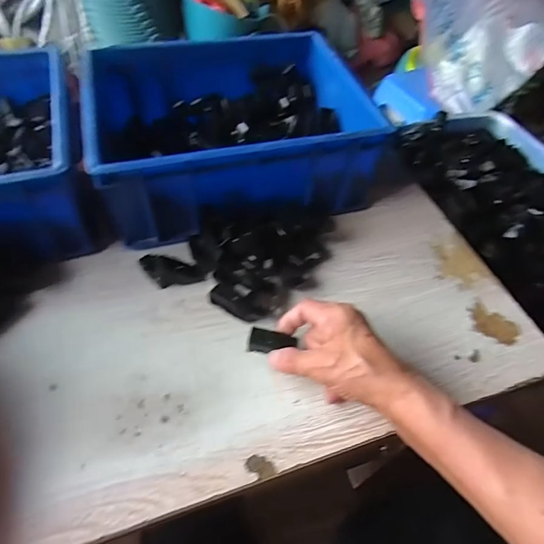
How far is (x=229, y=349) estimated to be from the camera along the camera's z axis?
1.353ft

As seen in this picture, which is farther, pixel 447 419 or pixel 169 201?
pixel 169 201

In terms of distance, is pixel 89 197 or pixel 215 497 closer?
pixel 215 497

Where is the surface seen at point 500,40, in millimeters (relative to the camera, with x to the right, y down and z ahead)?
(657, -666, 1152)

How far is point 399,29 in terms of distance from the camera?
2.219 metres

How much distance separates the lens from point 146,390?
38.8 centimetres

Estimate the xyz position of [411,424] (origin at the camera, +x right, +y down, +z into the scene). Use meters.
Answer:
(0.110, 0.121, 0.317)

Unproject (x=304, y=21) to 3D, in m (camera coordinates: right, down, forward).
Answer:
(0.150, -1.161, 1.854)

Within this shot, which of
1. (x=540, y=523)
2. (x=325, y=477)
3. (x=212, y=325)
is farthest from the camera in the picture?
(x=325, y=477)

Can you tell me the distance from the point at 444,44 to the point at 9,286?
58.69 inches

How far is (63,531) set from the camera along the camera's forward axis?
1.020ft

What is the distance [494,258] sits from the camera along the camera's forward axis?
1.797 feet

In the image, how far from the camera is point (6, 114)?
518mm

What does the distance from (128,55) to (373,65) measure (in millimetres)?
2077

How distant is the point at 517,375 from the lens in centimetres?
41.5

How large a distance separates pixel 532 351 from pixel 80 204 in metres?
0.529

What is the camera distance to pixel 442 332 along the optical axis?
44.8cm

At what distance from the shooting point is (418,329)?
17.70 inches

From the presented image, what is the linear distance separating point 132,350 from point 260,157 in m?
0.242

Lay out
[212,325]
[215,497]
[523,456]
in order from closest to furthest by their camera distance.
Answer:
[523,456] < [215,497] < [212,325]

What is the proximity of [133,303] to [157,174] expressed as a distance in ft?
0.485

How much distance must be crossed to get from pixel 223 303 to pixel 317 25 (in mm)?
1961

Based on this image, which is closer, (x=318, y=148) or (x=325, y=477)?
(x=318, y=148)
